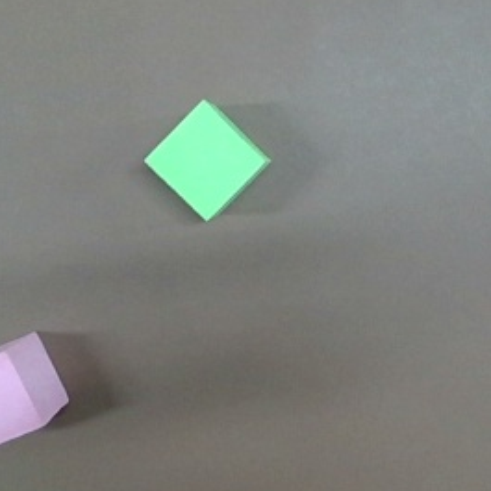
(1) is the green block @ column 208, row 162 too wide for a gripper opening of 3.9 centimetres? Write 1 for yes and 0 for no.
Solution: 1
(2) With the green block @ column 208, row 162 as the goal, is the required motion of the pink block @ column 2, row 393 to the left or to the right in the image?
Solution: Right
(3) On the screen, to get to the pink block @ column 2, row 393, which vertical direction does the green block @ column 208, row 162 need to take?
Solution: Down
